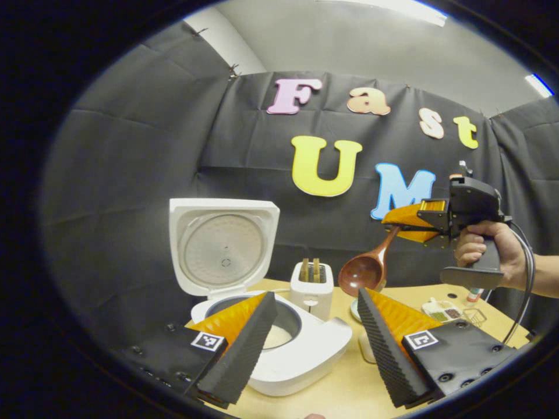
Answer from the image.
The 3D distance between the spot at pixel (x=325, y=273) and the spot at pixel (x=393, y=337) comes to 59 cm.
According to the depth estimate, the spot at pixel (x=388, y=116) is 77 cm from the camera.
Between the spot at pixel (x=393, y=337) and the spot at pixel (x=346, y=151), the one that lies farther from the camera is the spot at pixel (x=346, y=151).
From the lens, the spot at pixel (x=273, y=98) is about 91 cm away.
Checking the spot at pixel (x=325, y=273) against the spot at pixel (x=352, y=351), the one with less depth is the spot at pixel (x=352, y=351).
